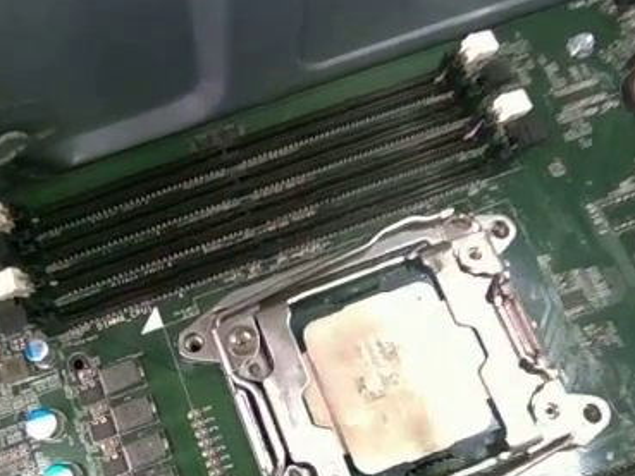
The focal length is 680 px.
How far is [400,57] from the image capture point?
0.224 m

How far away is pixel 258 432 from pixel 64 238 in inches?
3.09

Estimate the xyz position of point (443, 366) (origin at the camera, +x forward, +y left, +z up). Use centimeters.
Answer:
(18.6, -3.3, -3.5)

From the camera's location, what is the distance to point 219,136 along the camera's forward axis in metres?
0.209

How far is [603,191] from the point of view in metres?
0.216

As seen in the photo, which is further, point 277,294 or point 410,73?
point 410,73

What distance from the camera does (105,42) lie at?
165 millimetres

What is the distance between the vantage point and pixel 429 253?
0.652 ft

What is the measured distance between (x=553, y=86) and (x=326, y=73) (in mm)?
72

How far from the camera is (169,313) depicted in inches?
7.52

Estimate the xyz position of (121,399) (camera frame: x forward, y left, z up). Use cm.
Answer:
(17.9, 5.3, -4.4)

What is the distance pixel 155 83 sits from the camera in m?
0.190

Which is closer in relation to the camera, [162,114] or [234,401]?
[234,401]

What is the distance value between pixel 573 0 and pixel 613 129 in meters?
0.047

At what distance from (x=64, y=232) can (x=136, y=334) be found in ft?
0.121

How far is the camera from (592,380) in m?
0.197

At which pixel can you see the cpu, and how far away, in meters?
[396, 372], 0.184 meters
